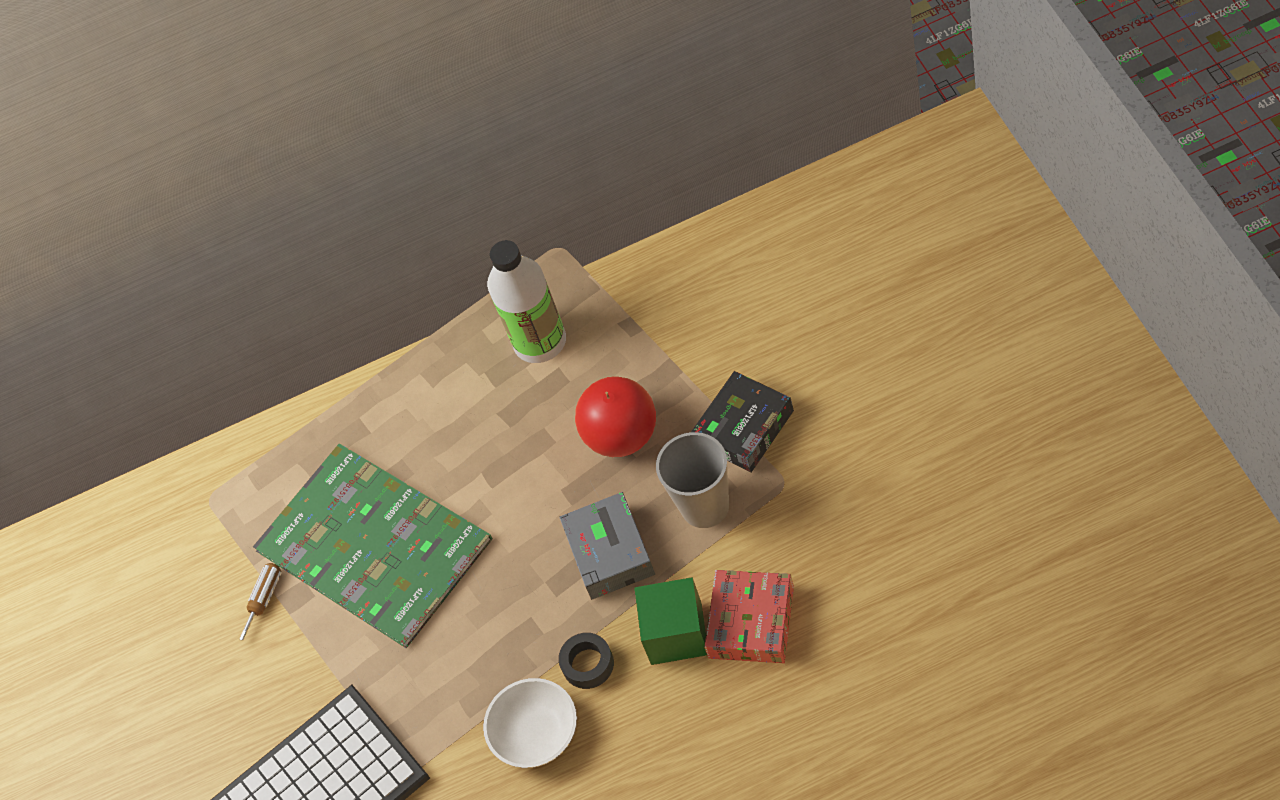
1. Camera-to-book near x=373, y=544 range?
2.20m
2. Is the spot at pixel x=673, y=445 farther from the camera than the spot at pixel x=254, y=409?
Nope
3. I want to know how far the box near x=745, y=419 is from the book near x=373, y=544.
0.40m
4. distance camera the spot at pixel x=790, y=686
2.05m
